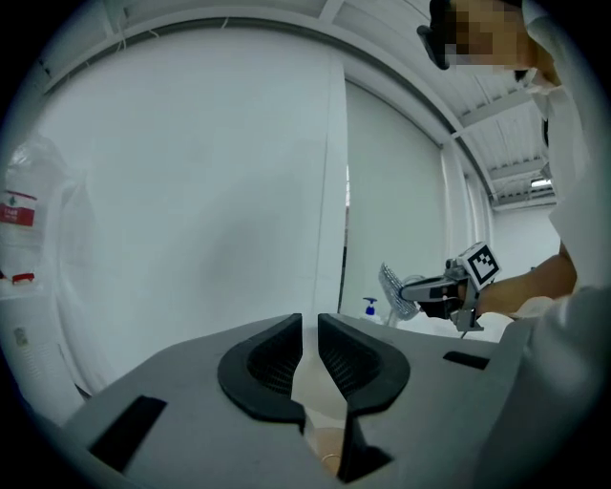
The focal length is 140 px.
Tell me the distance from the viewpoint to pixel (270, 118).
about 16.6 in

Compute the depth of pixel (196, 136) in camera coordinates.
about 13.4 in

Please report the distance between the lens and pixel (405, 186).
about 33.0 in

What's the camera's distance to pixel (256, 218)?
about 15.9 in

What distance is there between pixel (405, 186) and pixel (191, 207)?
about 45.3 in

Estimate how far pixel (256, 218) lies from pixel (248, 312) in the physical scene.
about 11.1 in

